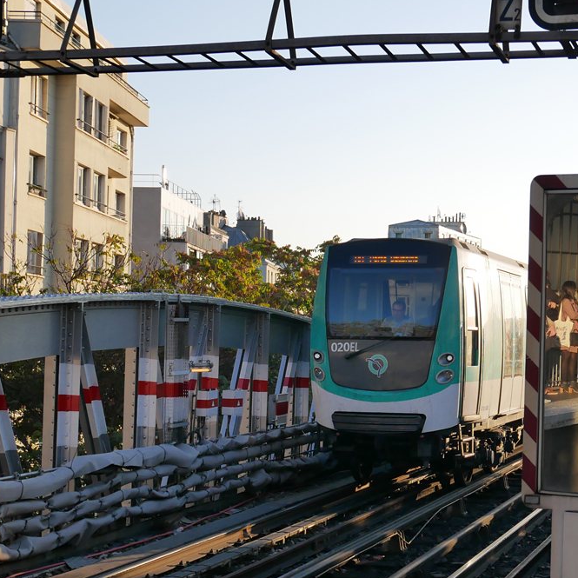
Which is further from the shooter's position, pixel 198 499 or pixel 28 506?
pixel 198 499

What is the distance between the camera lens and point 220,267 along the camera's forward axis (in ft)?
119

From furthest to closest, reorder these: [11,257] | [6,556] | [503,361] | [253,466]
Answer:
[11,257]
[503,361]
[253,466]
[6,556]

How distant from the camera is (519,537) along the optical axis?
13356mm

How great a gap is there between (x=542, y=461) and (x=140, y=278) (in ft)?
91.7

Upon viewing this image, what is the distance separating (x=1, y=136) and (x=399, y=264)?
956 inches

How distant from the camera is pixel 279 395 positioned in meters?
19.6

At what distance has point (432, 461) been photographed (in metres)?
17.6

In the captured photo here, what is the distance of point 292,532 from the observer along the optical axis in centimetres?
1278

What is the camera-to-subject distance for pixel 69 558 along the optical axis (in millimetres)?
11398

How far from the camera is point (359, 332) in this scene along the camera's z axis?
16166 mm

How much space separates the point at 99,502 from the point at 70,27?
5.21 m

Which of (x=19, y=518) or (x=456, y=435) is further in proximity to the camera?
(x=456, y=435)

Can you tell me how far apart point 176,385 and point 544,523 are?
5383 millimetres

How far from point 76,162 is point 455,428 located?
90.9 feet

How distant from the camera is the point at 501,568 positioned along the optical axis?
11762mm

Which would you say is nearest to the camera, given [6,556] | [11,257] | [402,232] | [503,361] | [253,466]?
[6,556]

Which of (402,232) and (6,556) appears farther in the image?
(402,232)

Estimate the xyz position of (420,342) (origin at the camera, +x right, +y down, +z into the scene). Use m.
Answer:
(1.88, 0.76, 15.85)

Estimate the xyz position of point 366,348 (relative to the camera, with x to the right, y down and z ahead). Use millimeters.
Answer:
(1126, 875, 16066)

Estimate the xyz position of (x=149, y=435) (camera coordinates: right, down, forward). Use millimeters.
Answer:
(-1923, 2019, 15129)

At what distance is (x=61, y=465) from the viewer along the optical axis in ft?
41.8

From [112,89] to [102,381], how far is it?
912 inches
